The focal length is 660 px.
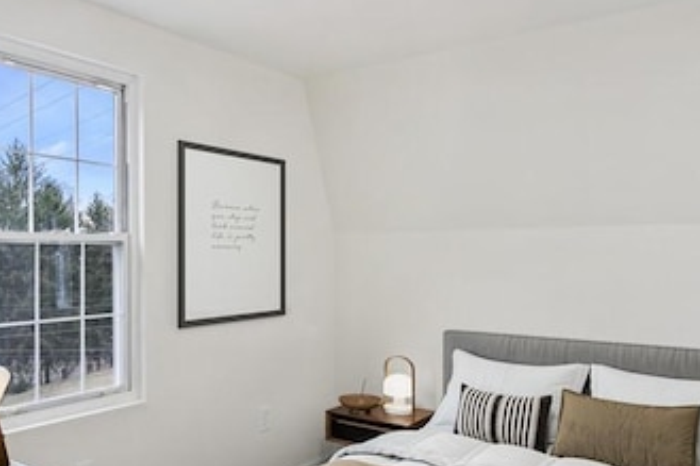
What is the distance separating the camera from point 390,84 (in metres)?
3.88

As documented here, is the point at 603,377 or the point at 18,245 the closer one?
the point at 18,245

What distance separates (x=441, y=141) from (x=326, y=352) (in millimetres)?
1579

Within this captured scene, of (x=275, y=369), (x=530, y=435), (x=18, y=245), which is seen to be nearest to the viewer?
(x=18, y=245)

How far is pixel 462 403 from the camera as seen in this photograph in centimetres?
340

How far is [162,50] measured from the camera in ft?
10.6

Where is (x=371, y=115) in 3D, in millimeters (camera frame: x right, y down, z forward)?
(109, -689, 4039)

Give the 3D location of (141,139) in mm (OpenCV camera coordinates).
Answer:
(-1010, -445, 3113)

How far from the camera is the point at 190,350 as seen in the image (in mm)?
3325

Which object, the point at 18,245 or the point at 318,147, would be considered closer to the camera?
the point at 18,245

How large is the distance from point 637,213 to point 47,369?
3.01 metres

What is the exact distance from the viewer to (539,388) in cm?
342

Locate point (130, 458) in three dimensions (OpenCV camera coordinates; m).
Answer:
(-1.05, 1.07, 2.96)

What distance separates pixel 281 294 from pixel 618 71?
2.13 meters

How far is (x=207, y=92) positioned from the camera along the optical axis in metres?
3.50

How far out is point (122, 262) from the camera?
307 centimetres

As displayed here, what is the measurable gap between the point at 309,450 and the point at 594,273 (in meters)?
2.05

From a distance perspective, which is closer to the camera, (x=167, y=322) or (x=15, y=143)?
(x=15, y=143)

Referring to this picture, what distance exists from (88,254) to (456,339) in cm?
222

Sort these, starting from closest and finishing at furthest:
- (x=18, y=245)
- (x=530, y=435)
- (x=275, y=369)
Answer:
(x=18, y=245) → (x=530, y=435) → (x=275, y=369)

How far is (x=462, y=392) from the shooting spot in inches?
137

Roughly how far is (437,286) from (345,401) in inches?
36.4

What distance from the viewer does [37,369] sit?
268 cm
